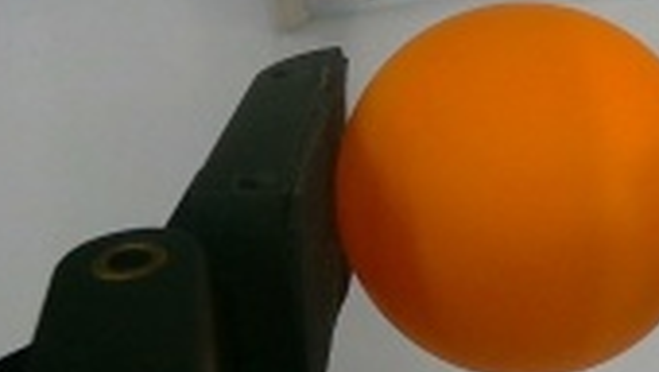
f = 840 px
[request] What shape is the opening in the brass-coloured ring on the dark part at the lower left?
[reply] It is round, and looks like an oval from this angle.
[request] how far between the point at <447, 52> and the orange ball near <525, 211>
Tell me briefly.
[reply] Close to 2.2 centimetres.
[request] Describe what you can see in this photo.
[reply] A smooth orange ball fills much of the right side, with a dark gripper finger right beside it on the left. The background is a plain pale grey surface, with a small blurry beige item at the top edge.
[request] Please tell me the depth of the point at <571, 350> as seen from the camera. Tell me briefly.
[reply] Close to 8.9 centimetres.
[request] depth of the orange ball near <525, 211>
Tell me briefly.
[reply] Somewhere near 8.4 centimetres.
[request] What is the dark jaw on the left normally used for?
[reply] It is normally used for gripping and holding objects.
